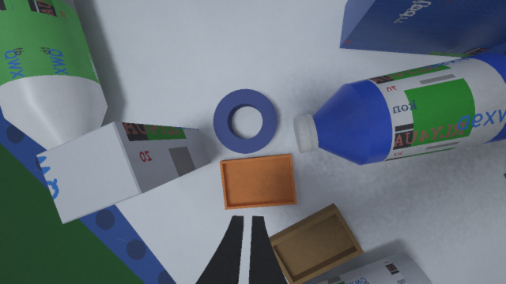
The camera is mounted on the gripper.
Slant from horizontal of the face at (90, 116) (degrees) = 86
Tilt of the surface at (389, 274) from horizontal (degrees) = 72
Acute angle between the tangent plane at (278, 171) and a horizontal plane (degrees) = 0
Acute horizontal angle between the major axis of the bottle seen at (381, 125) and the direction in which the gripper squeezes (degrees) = 12
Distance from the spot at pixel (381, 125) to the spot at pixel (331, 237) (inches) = 5
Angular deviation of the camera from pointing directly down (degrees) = 6
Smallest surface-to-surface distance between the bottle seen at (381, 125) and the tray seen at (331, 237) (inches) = 2
